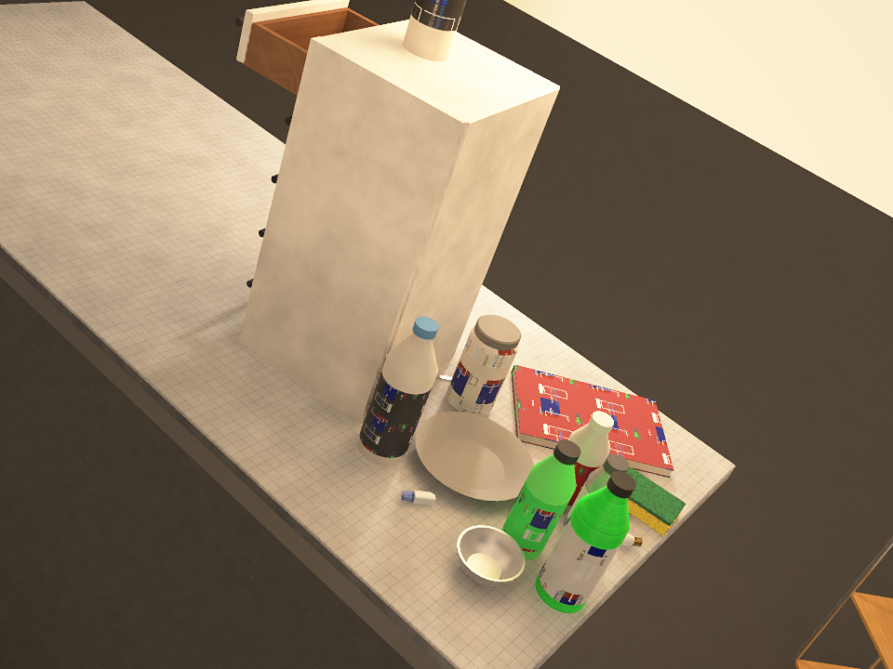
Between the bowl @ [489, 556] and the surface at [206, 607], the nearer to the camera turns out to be the surface at [206, 607].
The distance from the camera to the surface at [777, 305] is 399 cm.
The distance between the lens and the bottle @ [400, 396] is 123 cm.
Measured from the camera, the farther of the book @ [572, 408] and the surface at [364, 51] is the book @ [572, 408].
